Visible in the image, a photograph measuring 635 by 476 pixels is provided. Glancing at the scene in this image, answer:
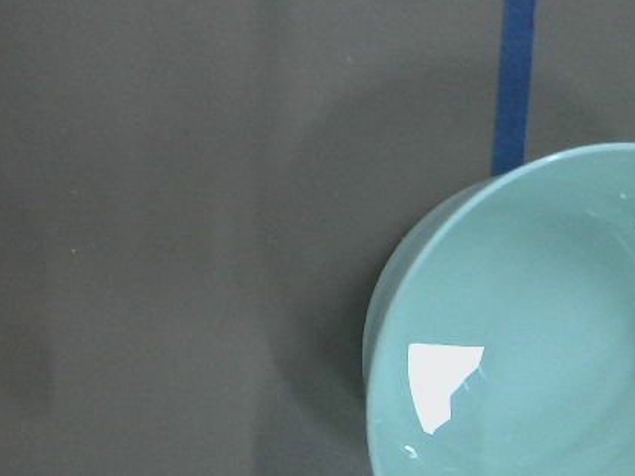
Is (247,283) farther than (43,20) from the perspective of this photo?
Yes

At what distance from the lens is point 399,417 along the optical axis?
204mm

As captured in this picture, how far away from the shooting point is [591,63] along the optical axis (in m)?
0.21

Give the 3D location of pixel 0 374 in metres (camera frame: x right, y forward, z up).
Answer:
(-0.085, 0.189, -0.037)

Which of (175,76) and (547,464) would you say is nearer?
(175,76)

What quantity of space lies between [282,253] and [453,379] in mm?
62

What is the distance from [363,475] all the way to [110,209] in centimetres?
10.7

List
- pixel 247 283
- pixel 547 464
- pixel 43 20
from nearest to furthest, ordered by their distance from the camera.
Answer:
pixel 43 20, pixel 247 283, pixel 547 464

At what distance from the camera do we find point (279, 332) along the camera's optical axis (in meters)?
0.20

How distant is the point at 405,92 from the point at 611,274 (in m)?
0.08

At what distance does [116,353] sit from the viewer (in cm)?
19.4

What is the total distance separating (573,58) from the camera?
205mm

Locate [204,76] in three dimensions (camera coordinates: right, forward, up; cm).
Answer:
(-3.0, 18.6, 4.3)

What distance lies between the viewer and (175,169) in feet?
0.62

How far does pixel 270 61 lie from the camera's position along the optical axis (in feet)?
0.62

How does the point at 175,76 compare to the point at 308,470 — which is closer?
the point at 175,76

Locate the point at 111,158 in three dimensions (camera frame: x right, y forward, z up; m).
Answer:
(-0.055, 0.185, 0.021)

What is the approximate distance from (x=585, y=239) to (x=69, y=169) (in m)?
0.15

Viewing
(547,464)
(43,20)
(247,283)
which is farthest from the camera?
(547,464)

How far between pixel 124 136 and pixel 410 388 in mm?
107

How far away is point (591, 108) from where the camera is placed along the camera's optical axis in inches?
8.21

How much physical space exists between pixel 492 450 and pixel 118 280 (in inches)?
4.72

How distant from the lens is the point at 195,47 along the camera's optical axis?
0.604 ft
